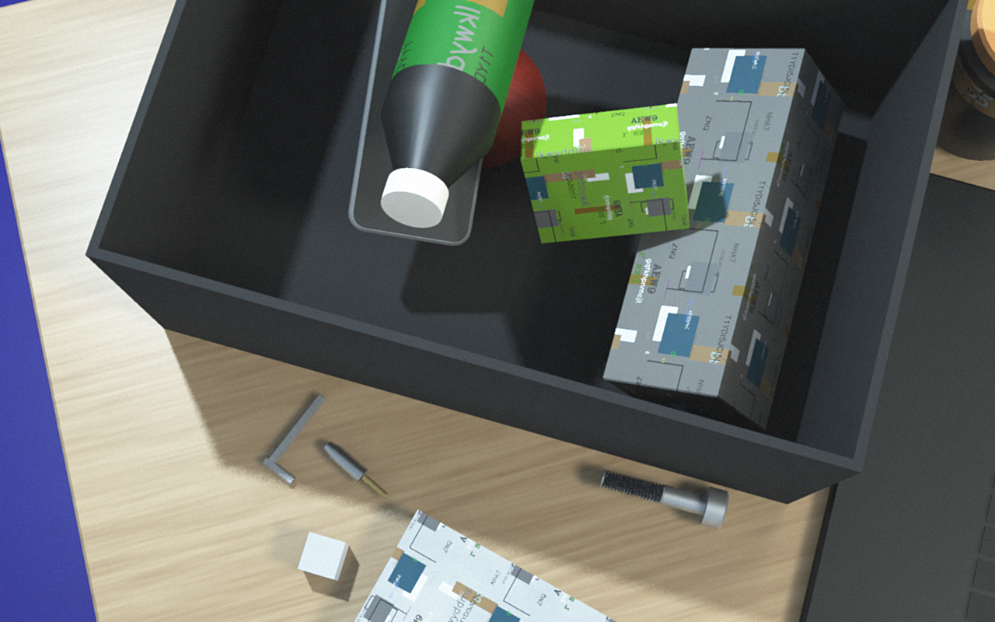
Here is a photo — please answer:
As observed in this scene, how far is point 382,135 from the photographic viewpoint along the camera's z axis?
78.1cm

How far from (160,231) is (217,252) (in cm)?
8.4

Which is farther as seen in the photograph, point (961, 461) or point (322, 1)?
point (322, 1)

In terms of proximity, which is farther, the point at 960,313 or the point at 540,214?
the point at 960,313

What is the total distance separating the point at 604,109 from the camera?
2.890 ft

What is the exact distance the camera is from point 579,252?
2.825 feet

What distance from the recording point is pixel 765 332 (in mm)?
786

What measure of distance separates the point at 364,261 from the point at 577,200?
157mm

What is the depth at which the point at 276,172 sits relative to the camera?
87.1 centimetres

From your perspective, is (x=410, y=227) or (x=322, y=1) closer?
(x=410, y=227)

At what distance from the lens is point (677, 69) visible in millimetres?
887

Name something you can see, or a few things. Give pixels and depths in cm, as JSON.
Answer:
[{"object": "bolt", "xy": [673, 497], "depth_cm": 81.5}, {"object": "bottle", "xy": [447, 99], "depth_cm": 68.1}]

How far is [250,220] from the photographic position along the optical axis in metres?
0.86

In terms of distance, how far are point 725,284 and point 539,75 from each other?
167 mm

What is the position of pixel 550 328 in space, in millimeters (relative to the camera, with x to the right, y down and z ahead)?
(32, 10, 851)

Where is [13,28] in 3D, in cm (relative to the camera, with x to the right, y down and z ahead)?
(-30.1, -17.6, 89.4)

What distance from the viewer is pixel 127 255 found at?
734 mm

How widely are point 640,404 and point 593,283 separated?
19.4 centimetres
